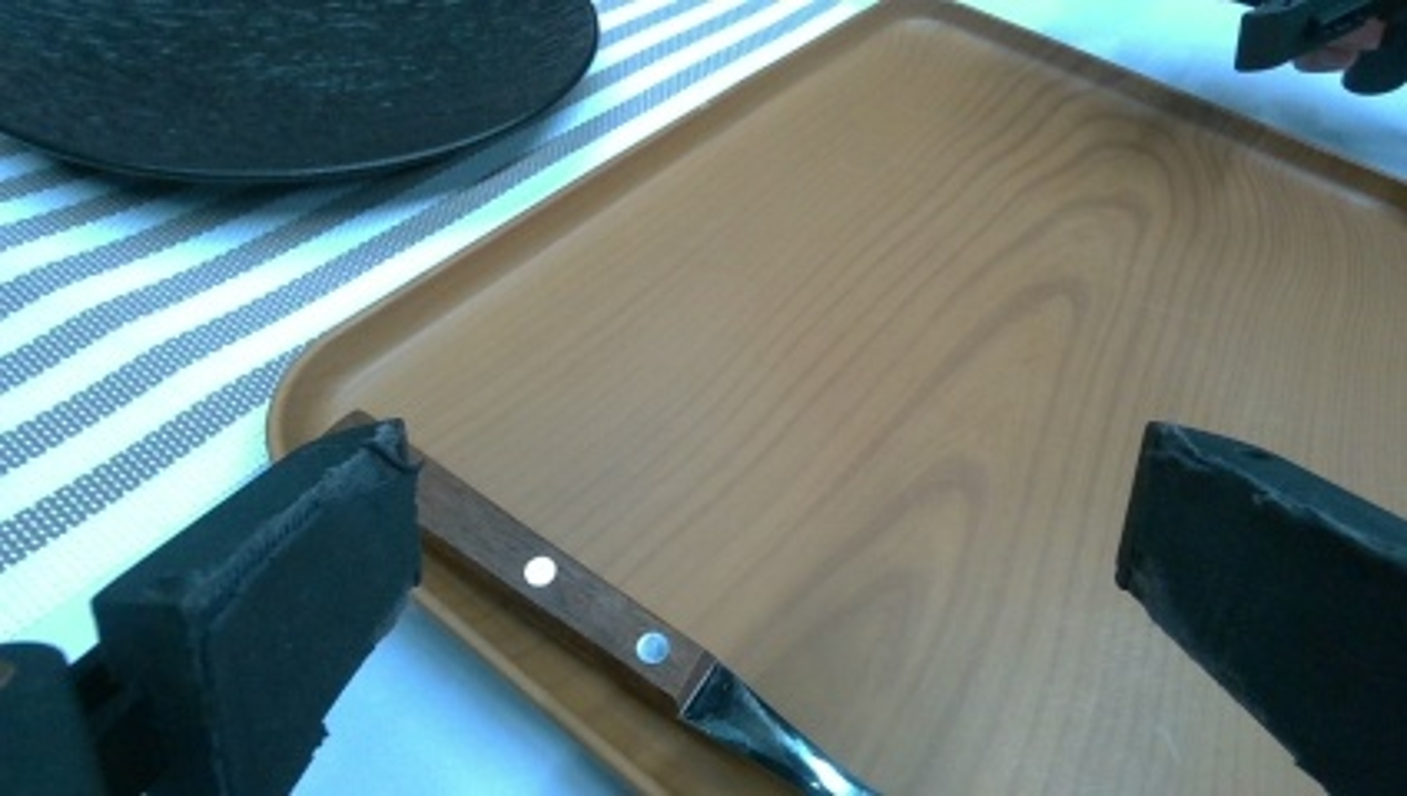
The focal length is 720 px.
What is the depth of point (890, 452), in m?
0.190
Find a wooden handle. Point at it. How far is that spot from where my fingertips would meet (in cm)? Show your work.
Where the fingertips would meet: at (765, 446), depth ≈ 11.4 cm
Wooden handle: at (565, 595), depth ≈ 14.2 cm
Ahead = object depth − fingertip depth = 14.2 − 11.4 = 2.8 cm
Right of the fingertips ≈ -3.7 cm
Down from the fingertips ≈ 3.1 cm
Total distance = √(ahead² + right² + down²) = √(2.8² + (-3.7)² + 3.1²) = 5.6 cm
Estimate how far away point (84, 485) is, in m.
0.157
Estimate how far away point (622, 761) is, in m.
0.127
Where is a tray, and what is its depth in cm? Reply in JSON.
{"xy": [798, 366], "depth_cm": 20.5}
